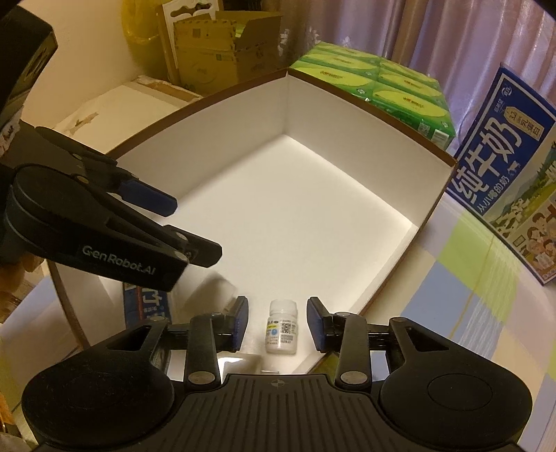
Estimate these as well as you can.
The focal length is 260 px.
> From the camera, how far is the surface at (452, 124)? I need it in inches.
Roughly 11.5 in.
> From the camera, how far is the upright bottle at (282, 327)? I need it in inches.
Roughly 8.6 in.
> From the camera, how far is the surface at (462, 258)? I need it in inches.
Roughly 11.4 in.
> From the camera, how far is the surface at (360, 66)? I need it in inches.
Roughly 14.1 in.
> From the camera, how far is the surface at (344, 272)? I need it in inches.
Roughly 10.8 in.
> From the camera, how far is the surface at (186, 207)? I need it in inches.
Roughly 12.2 in.
